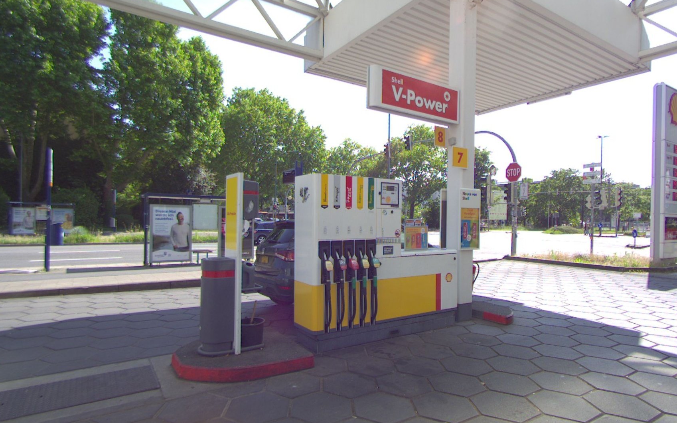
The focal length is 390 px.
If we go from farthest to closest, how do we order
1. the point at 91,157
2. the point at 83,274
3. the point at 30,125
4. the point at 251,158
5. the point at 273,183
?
the point at 273,183, the point at 251,158, the point at 91,157, the point at 30,125, the point at 83,274

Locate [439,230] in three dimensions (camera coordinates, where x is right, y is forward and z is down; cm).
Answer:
(156, 603, 28)

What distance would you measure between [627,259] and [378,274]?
11442mm

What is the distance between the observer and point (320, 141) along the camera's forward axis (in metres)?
62.0

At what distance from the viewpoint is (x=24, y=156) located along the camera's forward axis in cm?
3469

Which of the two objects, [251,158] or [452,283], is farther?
[251,158]

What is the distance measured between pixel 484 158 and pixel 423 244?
2663 inches

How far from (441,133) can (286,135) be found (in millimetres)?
52038

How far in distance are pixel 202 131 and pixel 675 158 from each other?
37.5 meters

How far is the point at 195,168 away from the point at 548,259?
35559 millimetres

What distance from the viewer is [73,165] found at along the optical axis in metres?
40.9

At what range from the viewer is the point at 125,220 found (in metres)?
37.3

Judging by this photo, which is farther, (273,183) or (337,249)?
(273,183)

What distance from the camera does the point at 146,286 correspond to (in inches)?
327

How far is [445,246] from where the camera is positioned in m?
5.87

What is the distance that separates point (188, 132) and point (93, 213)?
11.3 m

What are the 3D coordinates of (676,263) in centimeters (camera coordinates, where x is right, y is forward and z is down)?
(1098, 1254, 162)

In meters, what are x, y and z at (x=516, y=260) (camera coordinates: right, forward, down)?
(6.21, 13.59, 1.66)

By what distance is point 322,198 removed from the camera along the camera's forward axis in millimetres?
4379

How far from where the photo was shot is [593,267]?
11.9 m

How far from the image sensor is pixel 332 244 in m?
4.42

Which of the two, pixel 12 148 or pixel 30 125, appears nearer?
pixel 30 125

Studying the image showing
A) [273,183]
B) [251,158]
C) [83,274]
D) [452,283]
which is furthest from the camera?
[273,183]
